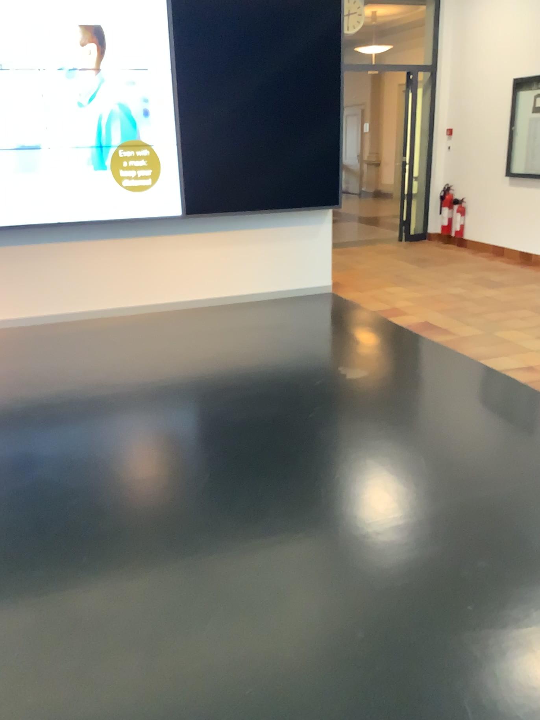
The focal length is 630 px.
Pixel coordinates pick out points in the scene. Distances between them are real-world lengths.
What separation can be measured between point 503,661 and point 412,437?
151 centimetres

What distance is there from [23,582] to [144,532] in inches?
19.1

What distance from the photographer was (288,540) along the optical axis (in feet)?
8.23

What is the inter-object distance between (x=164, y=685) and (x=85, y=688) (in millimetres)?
233

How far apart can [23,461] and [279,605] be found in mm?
1696

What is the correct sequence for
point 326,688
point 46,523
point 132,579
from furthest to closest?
1. point 46,523
2. point 132,579
3. point 326,688

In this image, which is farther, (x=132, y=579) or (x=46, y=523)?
(x=46, y=523)

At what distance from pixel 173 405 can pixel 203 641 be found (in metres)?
1.96

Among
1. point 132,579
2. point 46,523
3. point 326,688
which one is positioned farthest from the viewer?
point 46,523

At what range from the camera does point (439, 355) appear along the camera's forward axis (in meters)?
4.56

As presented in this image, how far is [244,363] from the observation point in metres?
4.51

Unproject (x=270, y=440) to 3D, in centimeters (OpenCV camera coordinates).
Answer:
(1, 43, 335)

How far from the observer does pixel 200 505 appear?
9.07ft

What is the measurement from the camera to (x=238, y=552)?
2439 millimetres

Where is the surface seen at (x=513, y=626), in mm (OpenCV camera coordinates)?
(783, 859, 2045)

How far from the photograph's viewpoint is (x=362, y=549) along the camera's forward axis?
8.02 feet

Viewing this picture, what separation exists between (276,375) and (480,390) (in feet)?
4.28

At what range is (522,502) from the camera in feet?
8.96

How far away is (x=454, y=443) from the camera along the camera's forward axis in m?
3.26

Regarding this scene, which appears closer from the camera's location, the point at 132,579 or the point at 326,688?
the point at 326,688

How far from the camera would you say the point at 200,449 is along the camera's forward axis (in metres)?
3.27

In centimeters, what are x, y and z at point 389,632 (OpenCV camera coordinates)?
(38, 87, 203)
